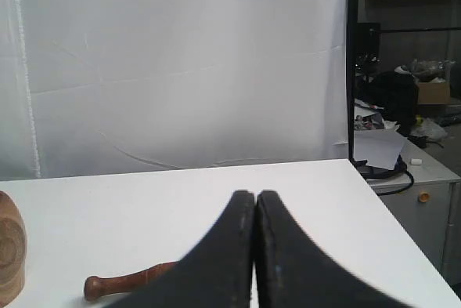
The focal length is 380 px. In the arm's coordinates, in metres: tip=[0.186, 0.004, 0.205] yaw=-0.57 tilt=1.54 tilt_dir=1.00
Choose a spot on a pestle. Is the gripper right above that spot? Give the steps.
Pestle: at (125, 280)
Spot straight below the gripper: below the picture
Gap right in the picture ~ -0.137 m
Gap up in the picture ~ 0.227 m
Picture right, in the arm's axes = (cos(yaw), sin(yaw)) = (cos(-0.57), sin(-0.57)) = (0.842, -0.540)
Picture up, in the arm's axes = (-sin(yaw), cos(yaw)) = (0.540, 0.842)
Move = gap right * picture right + gap up * picture up = -0.137 * (0.842, -0.540) + 0.227 * (0.540, 0.842) = (0.007, 0.265) m
Target = tip + move = (0.186, 0.004) + (0.007, 0.265) = (0.193, 0.269) m
Length of the move = sqrt(0.007**2 + 0.265**2) = 0.265 m
Lined up (within 0.02 m)? 0.265 >= 0.02, so no
